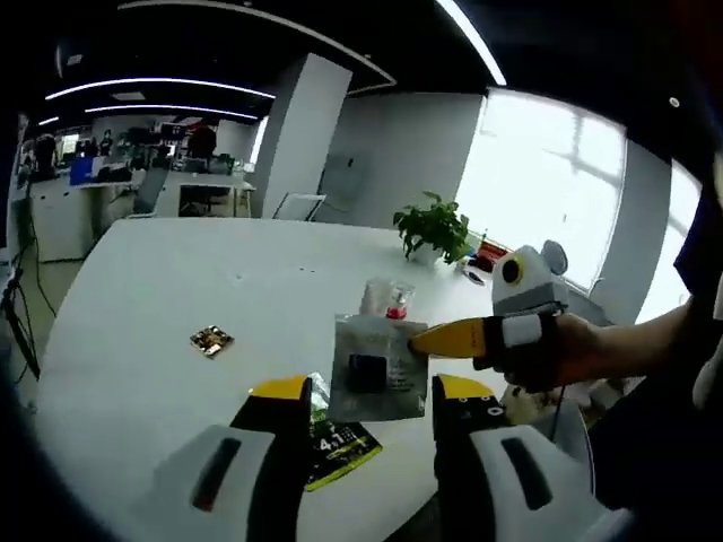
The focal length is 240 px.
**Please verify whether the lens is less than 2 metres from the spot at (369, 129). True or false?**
False.

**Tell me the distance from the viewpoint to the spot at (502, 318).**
The spot at (502, 318) sits 0.15 metres from the camera.

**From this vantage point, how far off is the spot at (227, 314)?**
Judging by eye, the spot at (227, 314) is 0.40 metres from the camera.

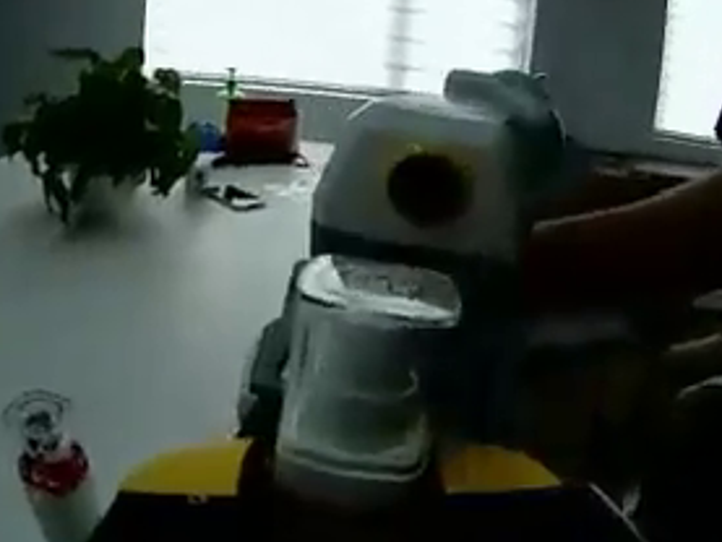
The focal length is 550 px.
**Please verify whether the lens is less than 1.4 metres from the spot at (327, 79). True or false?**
False.

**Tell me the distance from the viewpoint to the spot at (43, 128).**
The spot at (43, 128) sits 0.88 metres from the camera.

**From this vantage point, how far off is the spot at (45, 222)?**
Judging by eye, the spot at (45, 222) is 0.95 metres from the camera.

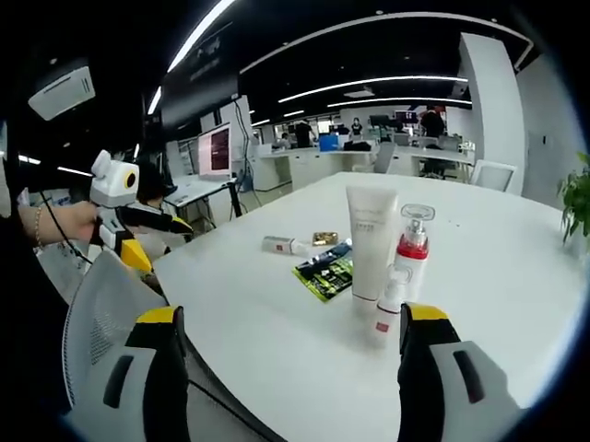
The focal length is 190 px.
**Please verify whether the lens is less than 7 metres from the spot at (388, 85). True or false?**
True.

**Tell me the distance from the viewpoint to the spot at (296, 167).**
The spot at (296, 167) sits 3.15 metres from the camera.

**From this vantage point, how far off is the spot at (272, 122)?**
Judging by eye, the spot at (272, 122) is 5.26 metres from the camera.

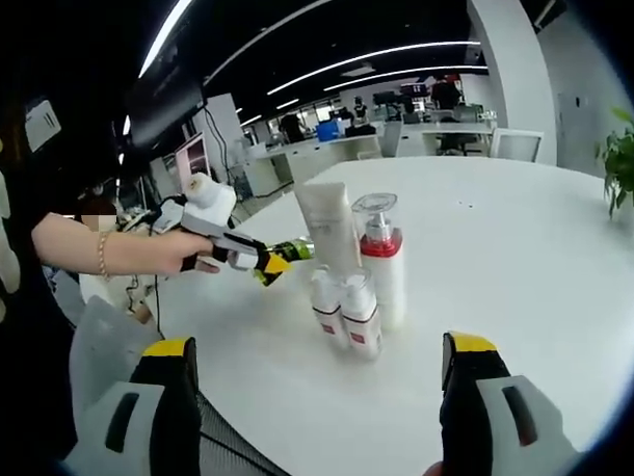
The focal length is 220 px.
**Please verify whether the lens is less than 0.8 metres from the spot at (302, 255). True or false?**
True.

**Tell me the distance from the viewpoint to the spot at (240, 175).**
The spot at (240, 175) sits 3.85 metres from the camera.

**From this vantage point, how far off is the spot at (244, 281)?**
Judging by eye, the spot at (244, 281) is 0.44 metres from the camera.

